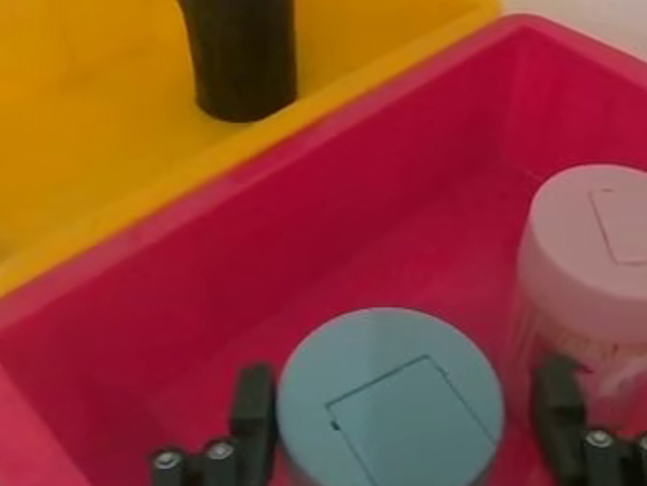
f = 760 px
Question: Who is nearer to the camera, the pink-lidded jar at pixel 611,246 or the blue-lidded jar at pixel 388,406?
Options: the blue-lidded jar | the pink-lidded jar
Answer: the blue-lidded jar

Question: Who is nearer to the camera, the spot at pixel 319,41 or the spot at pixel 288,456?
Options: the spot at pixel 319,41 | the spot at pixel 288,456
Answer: the spot at pixel 288,456

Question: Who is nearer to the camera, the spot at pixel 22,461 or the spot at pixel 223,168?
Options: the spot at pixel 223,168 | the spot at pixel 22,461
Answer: the spot at pixel 22,461

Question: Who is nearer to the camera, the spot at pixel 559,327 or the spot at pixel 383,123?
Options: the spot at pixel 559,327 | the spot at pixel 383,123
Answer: the spot at pixel 559,327

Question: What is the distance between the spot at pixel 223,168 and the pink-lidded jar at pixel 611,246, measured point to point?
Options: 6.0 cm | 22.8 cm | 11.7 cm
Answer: 11.7 cm

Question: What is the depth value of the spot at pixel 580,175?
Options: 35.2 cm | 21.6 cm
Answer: 21.6 cm

